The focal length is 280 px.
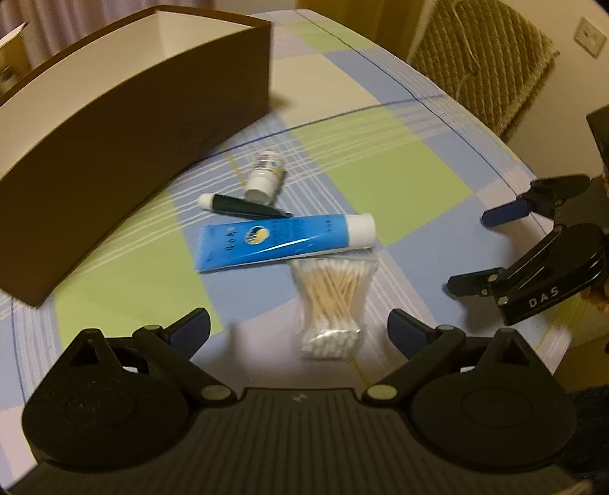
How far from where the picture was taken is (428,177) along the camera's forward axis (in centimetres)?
27.6

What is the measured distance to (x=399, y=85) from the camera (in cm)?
37.6

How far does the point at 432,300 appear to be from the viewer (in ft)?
0.68

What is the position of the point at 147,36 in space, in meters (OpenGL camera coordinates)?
(-0.227, 0.310, -0.297)

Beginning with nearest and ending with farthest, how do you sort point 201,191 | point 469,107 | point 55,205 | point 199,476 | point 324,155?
point 199,476 < point 55,205 < point 201,191 < point 324,155 < point 469,107

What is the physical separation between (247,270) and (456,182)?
24.1 cm

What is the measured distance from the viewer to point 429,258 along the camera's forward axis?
226mm

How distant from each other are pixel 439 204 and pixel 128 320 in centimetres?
29.7

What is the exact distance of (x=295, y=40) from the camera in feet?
1.40

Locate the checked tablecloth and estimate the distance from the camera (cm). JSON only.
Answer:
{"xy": [380, 160], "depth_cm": 28.3}

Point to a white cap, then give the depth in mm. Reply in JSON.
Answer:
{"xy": [361, 231], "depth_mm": 203}

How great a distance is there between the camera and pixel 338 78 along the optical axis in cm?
36.4

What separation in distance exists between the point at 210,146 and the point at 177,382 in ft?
0.82

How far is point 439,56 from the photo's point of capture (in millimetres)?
676

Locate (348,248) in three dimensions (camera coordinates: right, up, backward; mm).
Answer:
(36, -4, -206)

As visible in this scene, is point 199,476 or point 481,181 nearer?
point 199,476

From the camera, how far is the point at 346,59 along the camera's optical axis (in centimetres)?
40.1

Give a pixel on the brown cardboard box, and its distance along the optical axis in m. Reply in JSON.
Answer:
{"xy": [126, 114], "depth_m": 0.163}

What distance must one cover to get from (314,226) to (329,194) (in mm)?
60

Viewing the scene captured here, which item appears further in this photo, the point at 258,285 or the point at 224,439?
the point at 258,285
